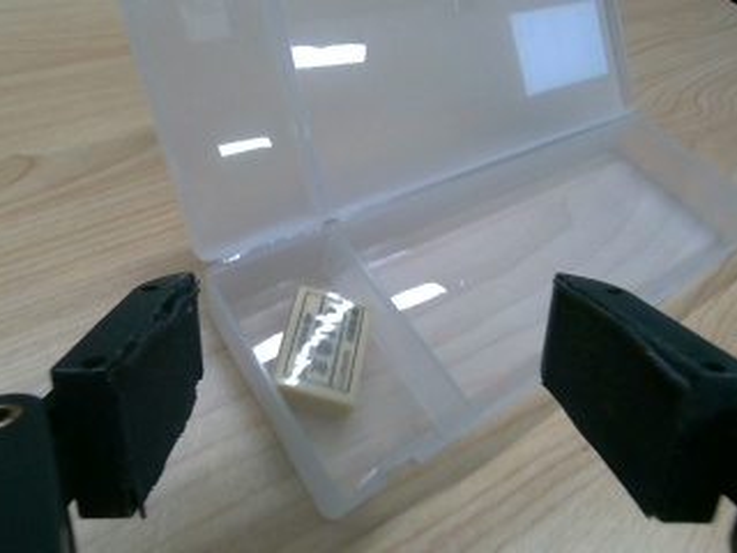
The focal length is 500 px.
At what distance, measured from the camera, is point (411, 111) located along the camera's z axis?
0.558 ft

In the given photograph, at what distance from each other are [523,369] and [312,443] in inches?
2.92

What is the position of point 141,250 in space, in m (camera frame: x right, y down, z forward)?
(-0.073, -0.009, 0.154)

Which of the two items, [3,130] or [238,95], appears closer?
[238,95]

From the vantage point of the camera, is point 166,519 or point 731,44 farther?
point 731,44

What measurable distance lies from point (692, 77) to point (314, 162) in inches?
11.31

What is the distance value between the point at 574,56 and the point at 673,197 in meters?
0.080

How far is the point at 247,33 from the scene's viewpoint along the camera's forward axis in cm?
13.2

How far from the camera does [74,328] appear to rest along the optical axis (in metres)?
0.134

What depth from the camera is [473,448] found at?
145mm

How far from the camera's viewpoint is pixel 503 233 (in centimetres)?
19.9

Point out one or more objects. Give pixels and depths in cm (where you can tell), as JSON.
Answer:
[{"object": "open clear box", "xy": [572, 247]}, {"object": "eraser", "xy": [323, 349], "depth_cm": 13.9}]

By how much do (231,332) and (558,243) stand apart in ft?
0.443

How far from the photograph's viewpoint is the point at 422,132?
0.572 ft

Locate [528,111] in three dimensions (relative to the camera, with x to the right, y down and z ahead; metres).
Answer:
(0.063, -0.066, 0.205)

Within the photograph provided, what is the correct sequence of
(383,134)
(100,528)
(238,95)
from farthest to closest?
(383,134) > (238,95) > (100,528)

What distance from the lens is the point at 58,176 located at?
162mm

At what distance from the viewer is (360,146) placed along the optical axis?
159 mm
